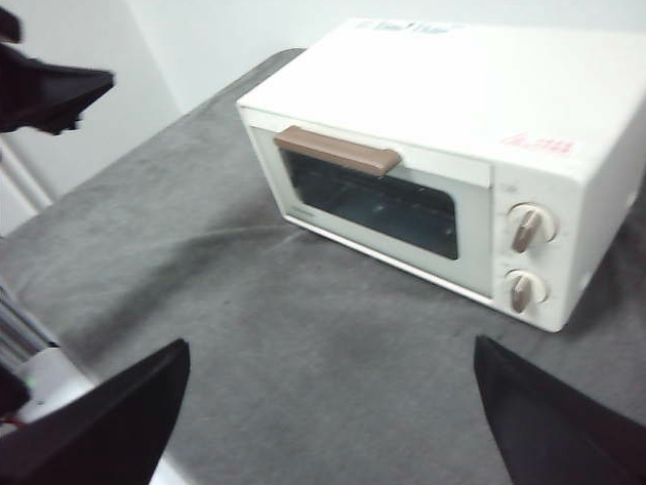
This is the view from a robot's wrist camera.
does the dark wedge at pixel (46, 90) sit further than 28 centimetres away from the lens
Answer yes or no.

Yes

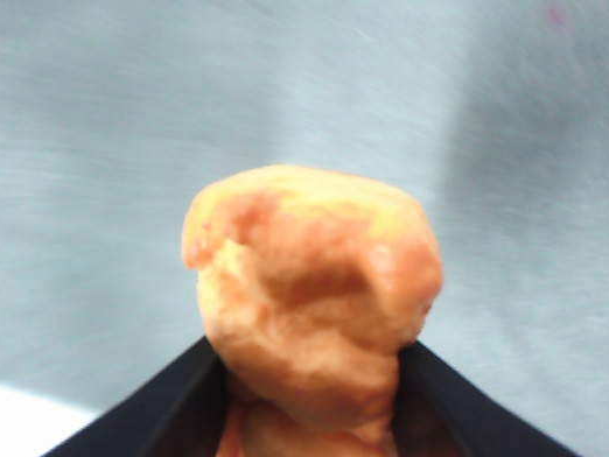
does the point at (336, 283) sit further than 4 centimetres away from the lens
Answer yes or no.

Yes

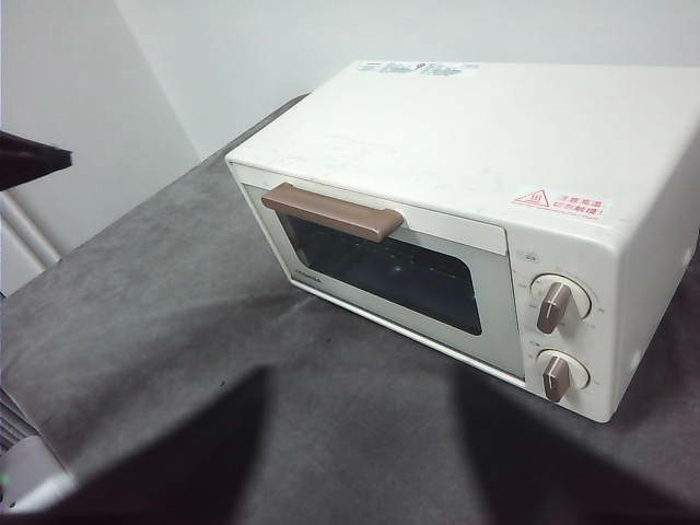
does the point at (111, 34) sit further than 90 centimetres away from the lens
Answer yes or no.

Yes

